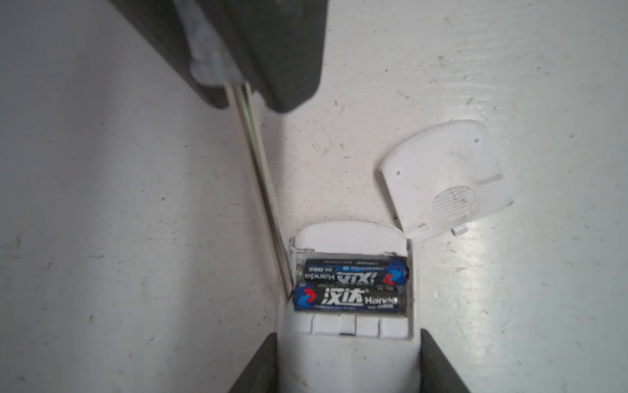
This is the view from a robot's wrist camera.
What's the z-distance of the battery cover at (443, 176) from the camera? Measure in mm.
99 mm
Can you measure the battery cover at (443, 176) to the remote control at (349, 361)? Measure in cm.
8.3 cm
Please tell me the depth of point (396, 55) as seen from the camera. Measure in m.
0.117 m
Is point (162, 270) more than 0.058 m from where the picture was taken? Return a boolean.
true
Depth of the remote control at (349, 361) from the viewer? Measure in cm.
7.5 cm
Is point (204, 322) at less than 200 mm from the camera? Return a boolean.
true
